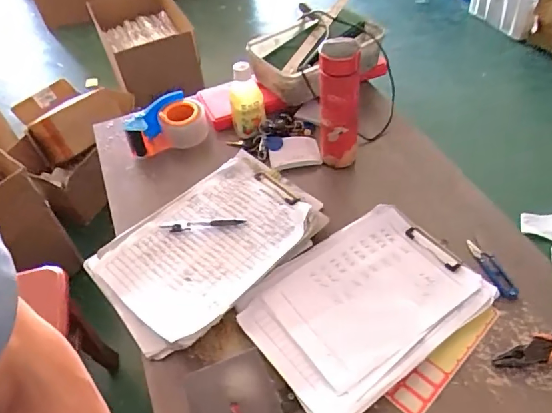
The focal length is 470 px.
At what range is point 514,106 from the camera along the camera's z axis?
1780mm

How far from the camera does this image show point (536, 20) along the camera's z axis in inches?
68.46

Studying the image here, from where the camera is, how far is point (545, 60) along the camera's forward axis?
170.3 cm

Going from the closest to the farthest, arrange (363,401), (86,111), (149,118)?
(363,401) < (149,118) < (86,111)

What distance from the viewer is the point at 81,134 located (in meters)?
1.505

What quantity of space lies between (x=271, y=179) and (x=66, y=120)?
999 mm

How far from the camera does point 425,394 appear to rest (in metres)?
0.570

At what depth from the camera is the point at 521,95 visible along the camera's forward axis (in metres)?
1.768

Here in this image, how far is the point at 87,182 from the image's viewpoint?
5.102 ft

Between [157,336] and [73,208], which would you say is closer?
[157,336]

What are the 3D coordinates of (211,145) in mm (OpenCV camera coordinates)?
(-127, -119, 909)

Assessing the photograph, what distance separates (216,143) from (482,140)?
134.0cm

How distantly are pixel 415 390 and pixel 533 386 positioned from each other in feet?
0.465

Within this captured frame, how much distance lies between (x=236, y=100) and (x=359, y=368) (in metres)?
0.529

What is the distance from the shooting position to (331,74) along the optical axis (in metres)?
0.702

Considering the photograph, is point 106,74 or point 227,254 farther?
point 106,74

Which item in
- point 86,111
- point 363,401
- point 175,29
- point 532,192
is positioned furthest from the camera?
point 175,29

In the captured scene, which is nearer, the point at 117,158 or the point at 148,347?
the point at 148,347

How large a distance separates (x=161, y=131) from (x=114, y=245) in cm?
26.5

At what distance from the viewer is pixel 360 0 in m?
2.243

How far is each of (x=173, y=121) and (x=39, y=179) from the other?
2.715ft

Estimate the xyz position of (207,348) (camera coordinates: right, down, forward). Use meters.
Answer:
(-0.094, 0.195, 0.641)

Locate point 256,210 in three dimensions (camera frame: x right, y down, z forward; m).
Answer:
(-0.031, 0.007, 0.744)
